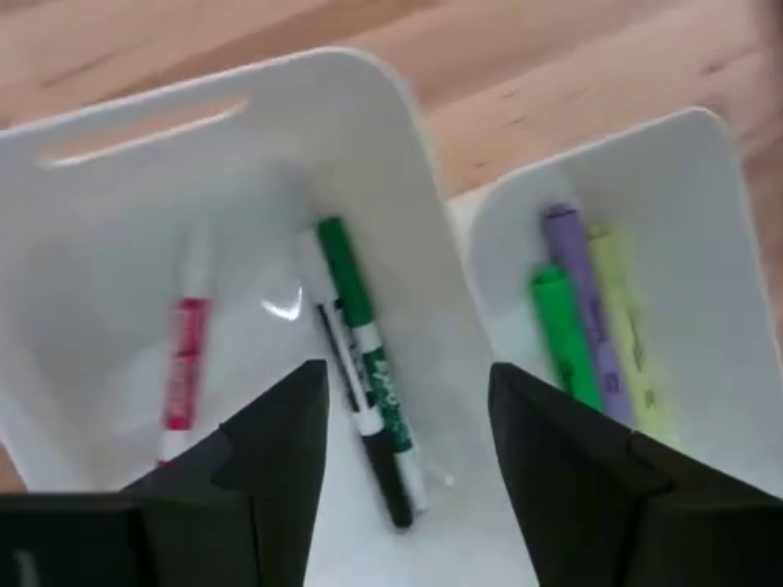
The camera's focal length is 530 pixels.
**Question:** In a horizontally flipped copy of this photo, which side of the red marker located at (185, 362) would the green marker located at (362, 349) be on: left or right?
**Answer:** Left

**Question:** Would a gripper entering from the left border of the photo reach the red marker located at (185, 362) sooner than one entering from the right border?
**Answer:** Yes

